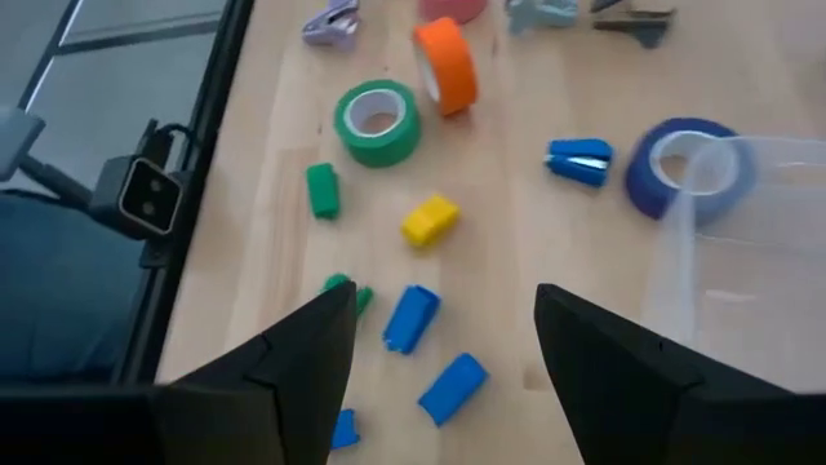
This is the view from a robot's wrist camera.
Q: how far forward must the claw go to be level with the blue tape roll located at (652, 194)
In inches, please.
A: The gripper's remaining advance to be level with the blue tape roll located at (652, 194) is 5.5in.
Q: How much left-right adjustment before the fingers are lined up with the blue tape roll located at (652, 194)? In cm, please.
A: The left-right offset of the blue tape roll located at (652, 194) with respect to the end effector is 12.9cm right.
